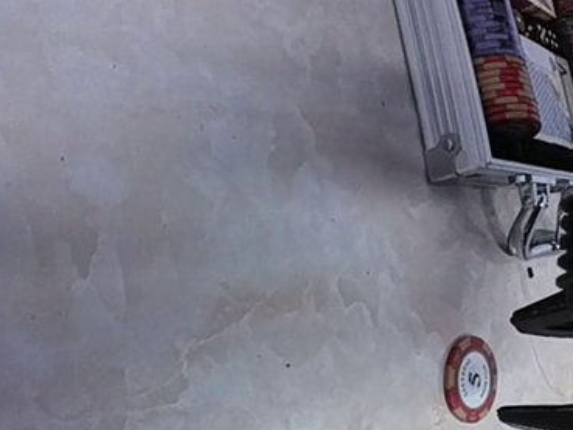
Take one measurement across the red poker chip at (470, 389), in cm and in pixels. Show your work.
True size ≈ 4.0 cm
Endpoints: (470, 336), (470, 423)
Apparent size = 423 − 336 = 87 px
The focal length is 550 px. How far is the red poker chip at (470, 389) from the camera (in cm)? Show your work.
Distance = focal length × true size / apparent size = 550 × 4.0 / 87 = 25.3 cm
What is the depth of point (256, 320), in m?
0.17
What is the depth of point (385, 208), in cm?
22.0
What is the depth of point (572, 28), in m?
0.33
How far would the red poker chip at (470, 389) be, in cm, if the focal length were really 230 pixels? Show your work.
Distance = focal length × true size / apparent size = 230 × 4.0 / 87 = 10.6 cm
